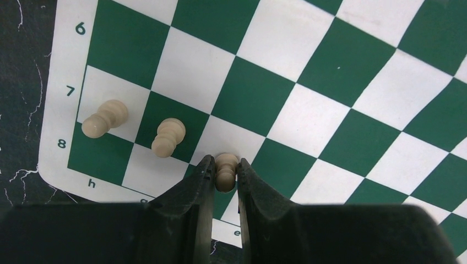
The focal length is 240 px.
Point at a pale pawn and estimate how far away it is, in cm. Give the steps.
Pixel: (110, 116)
Edge pixels: (84, 134), (124, 105)
Size in the image = √((124 - 84)² + (134 - 105)²) = 49 px
True size ≈ 2.7 cm
Depth = focal length × true size / size in the image = 240 × 2.7 / 49 = 13.2 cm
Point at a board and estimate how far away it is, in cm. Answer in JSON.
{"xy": [313, 86], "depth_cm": 13.3}
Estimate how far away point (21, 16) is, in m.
0.122
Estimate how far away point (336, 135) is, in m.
0.145
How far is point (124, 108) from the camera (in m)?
0.139
